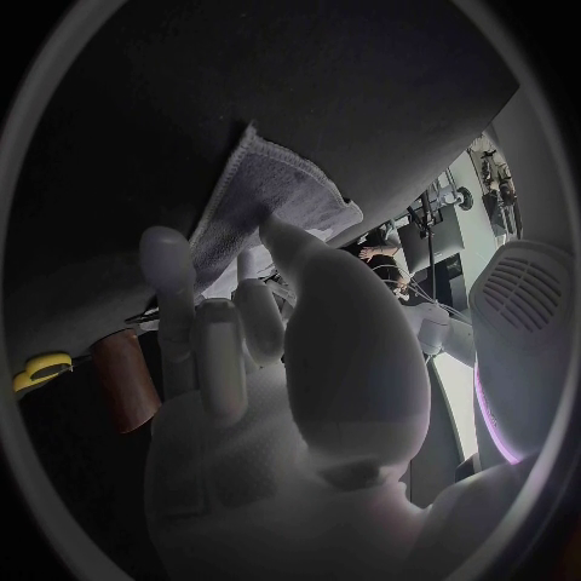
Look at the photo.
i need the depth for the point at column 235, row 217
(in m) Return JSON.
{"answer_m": 0.097}
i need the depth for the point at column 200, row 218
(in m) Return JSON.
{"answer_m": 0.079}
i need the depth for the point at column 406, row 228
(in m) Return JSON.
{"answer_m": 1.037}
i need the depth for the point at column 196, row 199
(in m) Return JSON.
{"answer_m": 0.066}
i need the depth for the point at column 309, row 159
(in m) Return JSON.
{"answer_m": 0.078}
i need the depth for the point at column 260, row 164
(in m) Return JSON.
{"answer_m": 0.066}
